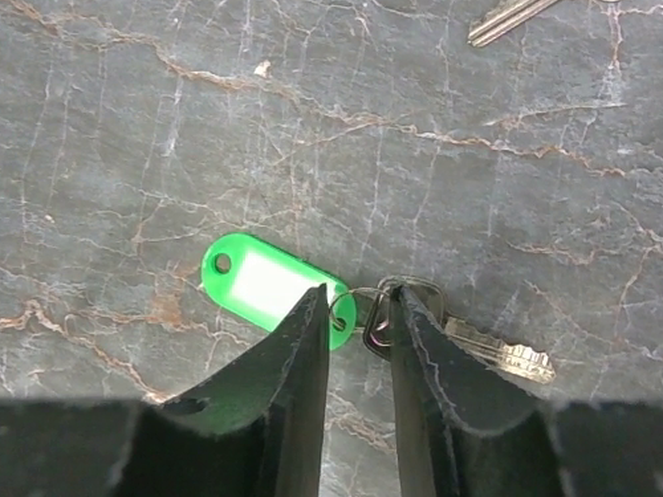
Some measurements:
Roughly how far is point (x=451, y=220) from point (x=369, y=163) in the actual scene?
roughly 2.8cm
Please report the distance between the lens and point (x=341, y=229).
roughly 16.3cm
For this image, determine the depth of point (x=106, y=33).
roughly 17.6cm
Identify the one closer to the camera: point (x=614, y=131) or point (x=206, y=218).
point (x=614, y=131)
